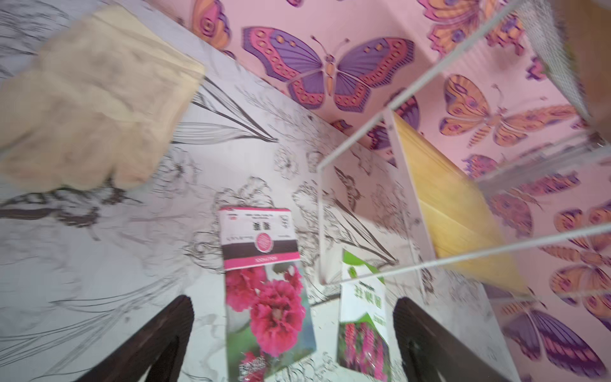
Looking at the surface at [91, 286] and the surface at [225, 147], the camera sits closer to the surface at [91, 286].
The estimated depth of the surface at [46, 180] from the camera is 179 millimeters.
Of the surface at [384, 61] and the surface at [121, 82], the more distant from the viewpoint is the surface at [384, 61].
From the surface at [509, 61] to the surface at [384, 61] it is 260 millimeters.
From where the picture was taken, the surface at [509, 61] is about 442 millimeters away.
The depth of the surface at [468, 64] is 445 millimeters.
